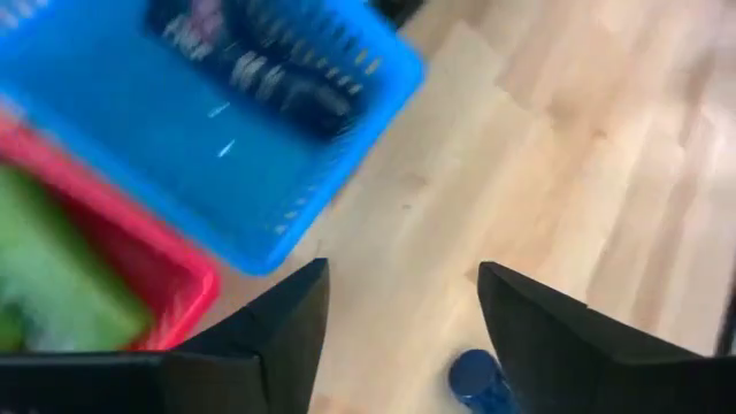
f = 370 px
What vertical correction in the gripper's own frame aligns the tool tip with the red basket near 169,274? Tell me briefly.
Shift 2.1 cm down.

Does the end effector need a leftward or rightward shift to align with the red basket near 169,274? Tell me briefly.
Left, no doubt.

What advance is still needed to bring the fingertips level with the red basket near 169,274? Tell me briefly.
3.7 cm more.

